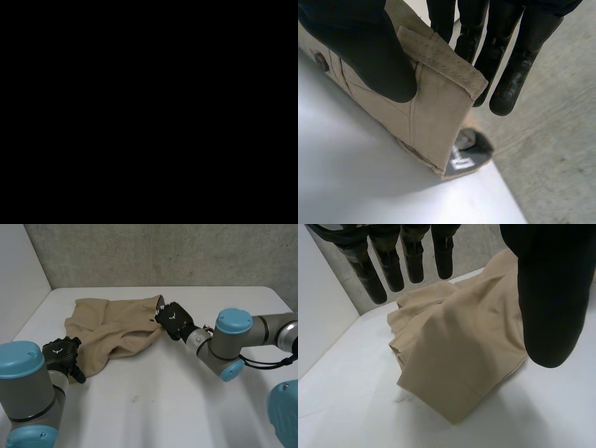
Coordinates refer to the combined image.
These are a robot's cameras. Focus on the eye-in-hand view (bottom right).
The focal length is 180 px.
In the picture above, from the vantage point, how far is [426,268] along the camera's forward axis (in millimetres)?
684

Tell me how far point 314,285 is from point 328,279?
0.286 feet

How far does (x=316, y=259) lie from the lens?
58.1 cm

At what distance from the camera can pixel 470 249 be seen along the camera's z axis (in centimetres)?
67.0

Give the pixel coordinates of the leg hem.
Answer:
[452, 406]

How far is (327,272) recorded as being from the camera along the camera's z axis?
617 mm

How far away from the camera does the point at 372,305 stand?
0.728 m

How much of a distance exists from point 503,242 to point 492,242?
0.044m

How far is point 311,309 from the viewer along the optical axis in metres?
0.491

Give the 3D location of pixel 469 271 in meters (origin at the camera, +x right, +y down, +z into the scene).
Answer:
(0.083, -0.255, 0.703)

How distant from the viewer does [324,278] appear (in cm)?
58.6

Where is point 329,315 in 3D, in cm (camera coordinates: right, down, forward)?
(-35.7, -6.6, 55.0)

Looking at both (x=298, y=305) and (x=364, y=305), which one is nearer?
(x=298, y=305)

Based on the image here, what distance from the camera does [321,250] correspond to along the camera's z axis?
0.625 m

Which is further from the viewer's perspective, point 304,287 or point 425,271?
point 425,271

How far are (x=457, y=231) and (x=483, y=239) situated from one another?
10.0cm

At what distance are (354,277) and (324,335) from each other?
277mm
